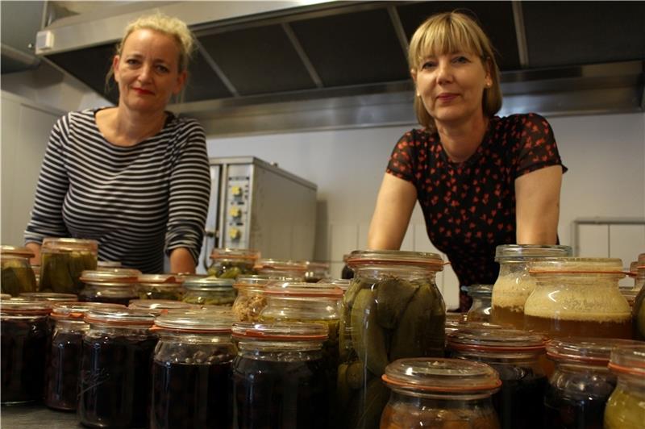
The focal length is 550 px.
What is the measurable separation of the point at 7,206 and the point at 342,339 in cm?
291

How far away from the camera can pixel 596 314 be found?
21.0 inches

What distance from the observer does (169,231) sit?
54.2 inches

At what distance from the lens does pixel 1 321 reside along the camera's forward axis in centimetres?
75

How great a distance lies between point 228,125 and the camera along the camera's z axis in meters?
3.19

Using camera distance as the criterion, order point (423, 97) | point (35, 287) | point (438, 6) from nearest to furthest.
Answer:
point (35, 287) → point (423, 97) → point (438, 6)

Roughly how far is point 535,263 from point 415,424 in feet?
0.77

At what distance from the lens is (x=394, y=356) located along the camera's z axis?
51 centimetres

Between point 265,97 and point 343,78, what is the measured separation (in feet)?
1.64

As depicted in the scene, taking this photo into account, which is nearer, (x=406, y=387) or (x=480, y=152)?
(x=406, y=387)

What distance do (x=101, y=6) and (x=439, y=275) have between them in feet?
8.15

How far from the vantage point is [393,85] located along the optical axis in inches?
101

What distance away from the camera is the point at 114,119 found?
1504 mm

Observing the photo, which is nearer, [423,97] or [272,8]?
[423,97]

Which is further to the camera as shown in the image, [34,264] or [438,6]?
[438,6]

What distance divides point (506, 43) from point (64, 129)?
5.40ft

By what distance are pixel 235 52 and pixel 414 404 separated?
2.34 metres

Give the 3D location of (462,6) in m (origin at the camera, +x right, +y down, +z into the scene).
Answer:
(0.51, -0.76, 2.00)

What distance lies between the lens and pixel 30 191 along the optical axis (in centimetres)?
303

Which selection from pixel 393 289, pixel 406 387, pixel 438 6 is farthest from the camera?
pixel 438 6

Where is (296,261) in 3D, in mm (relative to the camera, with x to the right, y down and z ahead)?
(-49, 88, 1013)

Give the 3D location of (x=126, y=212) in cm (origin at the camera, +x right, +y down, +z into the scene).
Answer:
(-52, -1, 146)

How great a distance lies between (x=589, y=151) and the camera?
7.96 ft
